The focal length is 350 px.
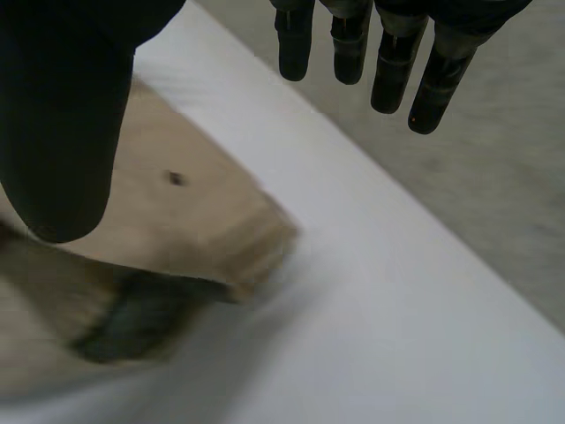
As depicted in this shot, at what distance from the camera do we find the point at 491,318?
503mm

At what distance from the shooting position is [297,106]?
70.3 centimetres

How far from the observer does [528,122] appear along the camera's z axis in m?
0.55

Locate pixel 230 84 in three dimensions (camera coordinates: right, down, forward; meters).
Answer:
(-0.085, -0.220, 0.611)

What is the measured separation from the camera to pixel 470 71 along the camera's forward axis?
575 mm

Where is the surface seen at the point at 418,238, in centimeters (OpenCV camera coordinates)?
(22.1, 4.6, 55.5)

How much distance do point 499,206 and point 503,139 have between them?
115 mm

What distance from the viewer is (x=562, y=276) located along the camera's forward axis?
569 mm

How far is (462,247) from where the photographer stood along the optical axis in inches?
24.33

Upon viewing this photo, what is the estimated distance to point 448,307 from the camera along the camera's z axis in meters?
0.47

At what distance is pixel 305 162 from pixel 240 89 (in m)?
0.19

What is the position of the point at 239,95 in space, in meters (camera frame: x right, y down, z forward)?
(-0.069, -0.196, 0.601)

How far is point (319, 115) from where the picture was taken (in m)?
0.73

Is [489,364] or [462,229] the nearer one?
[489,364]

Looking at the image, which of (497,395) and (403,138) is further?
(403,138)

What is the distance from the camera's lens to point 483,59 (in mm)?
562

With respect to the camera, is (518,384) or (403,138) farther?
(403,138)

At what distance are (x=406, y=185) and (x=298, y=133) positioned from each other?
0.24m

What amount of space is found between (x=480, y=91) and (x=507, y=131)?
7.9 centimetres

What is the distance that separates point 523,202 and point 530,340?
0.22m

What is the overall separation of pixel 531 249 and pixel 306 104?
1.623ft
